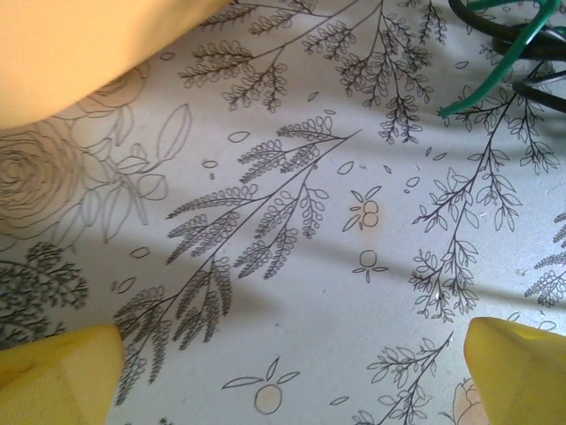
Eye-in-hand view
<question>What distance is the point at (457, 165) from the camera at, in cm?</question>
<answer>12.0 centimetres</answer>
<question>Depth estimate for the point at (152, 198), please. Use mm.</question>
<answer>107 millimetres</answer>
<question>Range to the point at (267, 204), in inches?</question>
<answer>4.4 inches</answer>
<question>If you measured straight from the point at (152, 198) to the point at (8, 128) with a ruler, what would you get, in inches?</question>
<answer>1.9 inches</answer>
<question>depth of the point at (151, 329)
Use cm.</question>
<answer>10.1 centimetres</answer>
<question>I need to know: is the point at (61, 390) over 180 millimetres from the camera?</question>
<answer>No</answer>
